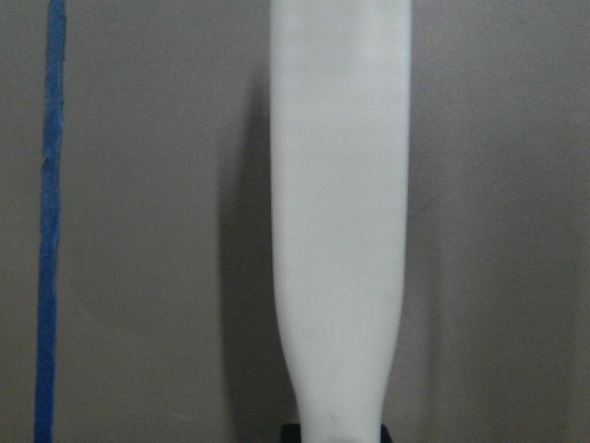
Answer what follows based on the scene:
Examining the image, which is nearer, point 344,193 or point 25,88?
point 344,193

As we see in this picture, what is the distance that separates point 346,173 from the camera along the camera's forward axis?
0.396ft

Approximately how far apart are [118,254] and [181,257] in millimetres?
32

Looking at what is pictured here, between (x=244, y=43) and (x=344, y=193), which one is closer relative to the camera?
(x=344, y=193)

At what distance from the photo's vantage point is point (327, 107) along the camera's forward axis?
12.0 centimetres

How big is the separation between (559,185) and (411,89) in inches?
3.53

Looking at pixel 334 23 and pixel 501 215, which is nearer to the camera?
pixel 334 23

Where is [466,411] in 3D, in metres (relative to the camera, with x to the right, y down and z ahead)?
(0.088, 0.098, 0.219)

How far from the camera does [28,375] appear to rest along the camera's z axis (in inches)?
8.63

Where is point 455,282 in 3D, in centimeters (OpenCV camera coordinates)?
(8.2, 3.2, 21.8)

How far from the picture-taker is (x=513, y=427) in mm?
220

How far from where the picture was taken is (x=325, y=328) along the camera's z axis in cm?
12.3

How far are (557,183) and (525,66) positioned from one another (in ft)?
0.200

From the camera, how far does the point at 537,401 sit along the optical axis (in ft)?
0.720

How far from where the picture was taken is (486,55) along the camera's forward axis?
214mm

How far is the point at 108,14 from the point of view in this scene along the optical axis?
0.214 m

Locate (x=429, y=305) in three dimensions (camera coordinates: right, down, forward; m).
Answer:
(0.068, 0.043, 0.218)

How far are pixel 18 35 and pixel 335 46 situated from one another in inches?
7.25

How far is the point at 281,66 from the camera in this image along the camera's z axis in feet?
0.395

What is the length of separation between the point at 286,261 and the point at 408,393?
0.449 feet

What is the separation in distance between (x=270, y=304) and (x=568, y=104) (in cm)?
18.2
